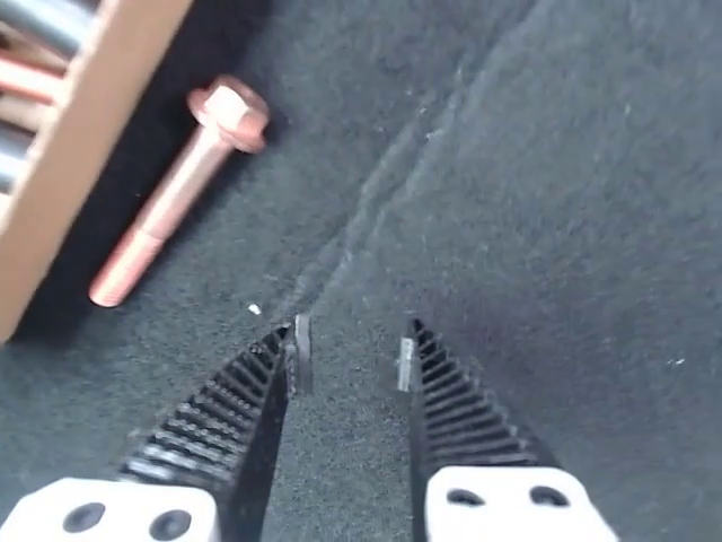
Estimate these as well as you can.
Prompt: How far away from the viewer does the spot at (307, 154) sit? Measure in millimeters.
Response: 134 millimeters

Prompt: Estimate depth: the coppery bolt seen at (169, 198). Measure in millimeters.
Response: 135 millimeters

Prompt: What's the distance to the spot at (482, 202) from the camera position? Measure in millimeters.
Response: 137 millimeters

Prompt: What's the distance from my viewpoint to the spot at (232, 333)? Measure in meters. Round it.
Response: 0.15 meters

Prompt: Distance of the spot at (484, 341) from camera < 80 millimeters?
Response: no

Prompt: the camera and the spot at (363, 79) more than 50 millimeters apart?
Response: yes

